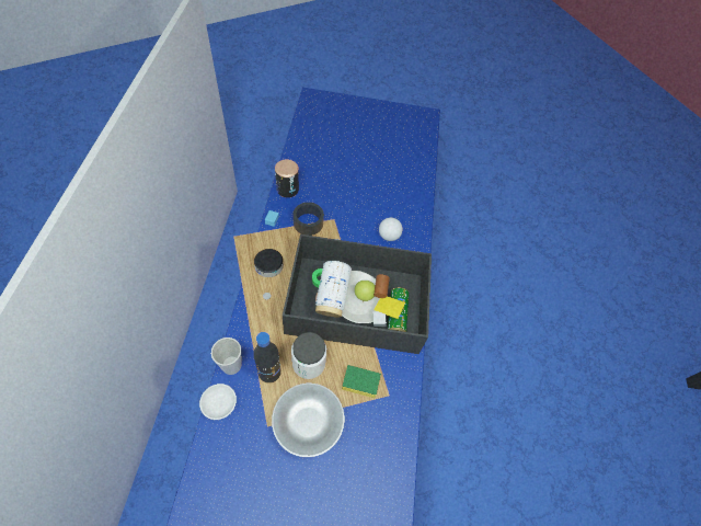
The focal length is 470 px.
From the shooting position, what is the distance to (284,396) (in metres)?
1.19

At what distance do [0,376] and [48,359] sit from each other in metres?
0.15

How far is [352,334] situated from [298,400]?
0.713 ft

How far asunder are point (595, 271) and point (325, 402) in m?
1.81

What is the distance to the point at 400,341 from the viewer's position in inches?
49.40

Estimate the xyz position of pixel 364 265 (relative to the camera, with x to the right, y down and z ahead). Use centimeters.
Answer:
(4.2, 0.8, 144.0)

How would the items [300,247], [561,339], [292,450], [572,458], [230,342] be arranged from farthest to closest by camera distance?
[561,339] > [572,458] > [300,247] > [230,342] > [292,450]

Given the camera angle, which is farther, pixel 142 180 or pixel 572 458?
pixel 572 458

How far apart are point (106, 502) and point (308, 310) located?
0.96 m

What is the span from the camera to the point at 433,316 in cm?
220.4

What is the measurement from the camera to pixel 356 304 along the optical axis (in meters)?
1.34

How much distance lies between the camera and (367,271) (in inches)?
56.66

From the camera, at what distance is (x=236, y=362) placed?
116.7 cm

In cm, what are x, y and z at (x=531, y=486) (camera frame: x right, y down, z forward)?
(70.9, 87.2, 184.8)

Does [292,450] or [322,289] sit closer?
[292,450]

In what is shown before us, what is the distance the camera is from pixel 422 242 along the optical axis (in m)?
1.52

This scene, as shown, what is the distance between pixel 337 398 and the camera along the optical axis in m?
1.19
